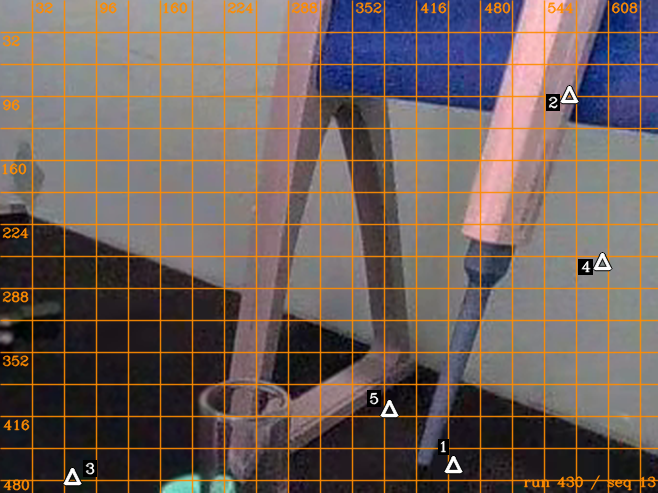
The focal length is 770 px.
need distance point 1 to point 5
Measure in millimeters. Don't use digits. sixty-four millimetres
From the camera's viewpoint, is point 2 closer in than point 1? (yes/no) yes
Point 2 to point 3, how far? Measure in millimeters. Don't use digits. three hundred eleven millimetres
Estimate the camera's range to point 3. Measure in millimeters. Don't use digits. four hundred three millimetres
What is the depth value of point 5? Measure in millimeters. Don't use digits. four hundred eighty-four millimetres
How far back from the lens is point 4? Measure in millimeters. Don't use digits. four hundred forty-six millimetres
